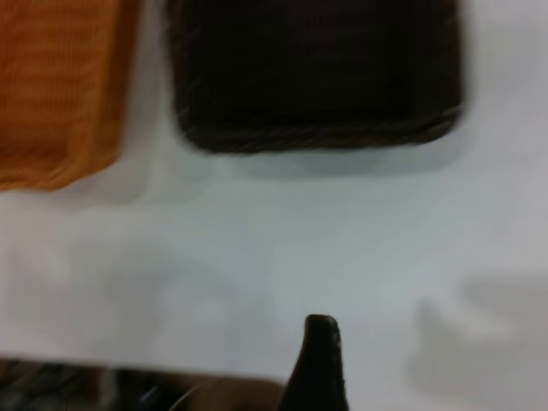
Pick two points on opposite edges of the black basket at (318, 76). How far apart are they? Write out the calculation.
Real span ~ 21.0 cm
Opposite edges: (173, 77), (461, 77)
Span in the image = 461 - 173 = 288 px
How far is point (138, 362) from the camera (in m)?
0.46
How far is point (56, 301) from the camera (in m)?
0.50
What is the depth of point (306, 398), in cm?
9.0
